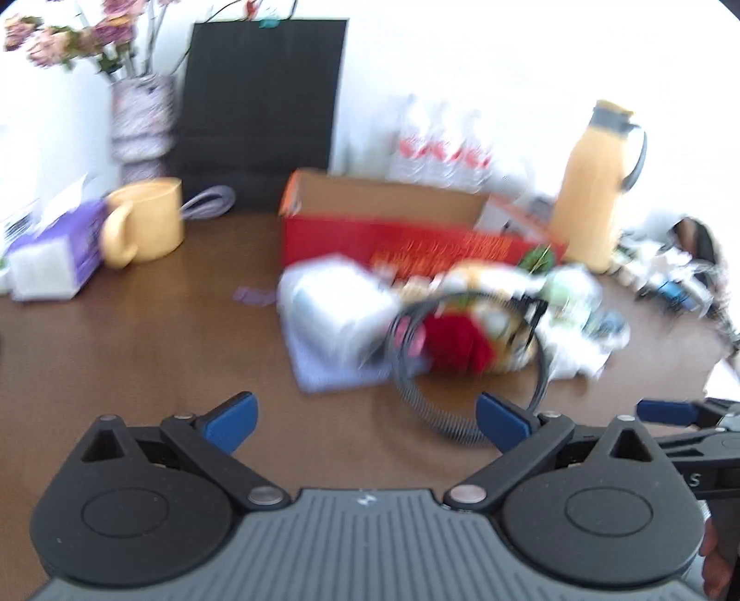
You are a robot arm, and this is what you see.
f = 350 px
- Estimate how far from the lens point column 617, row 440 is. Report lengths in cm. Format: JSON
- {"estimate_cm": 7}
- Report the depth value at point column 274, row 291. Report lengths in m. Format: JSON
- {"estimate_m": 0.33}
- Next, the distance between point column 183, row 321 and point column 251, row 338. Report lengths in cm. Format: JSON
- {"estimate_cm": 7}
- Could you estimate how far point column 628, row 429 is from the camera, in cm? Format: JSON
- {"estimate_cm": 7}
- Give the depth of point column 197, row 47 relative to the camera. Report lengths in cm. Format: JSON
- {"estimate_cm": 37}
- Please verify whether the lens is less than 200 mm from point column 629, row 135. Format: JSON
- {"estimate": false}
